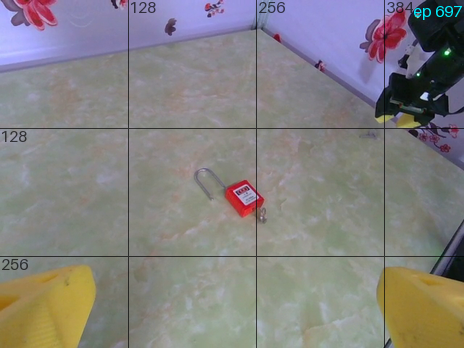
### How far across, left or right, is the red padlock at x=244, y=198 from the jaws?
12 millimeters to the right

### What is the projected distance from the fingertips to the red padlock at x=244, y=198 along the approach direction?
274 millimeters

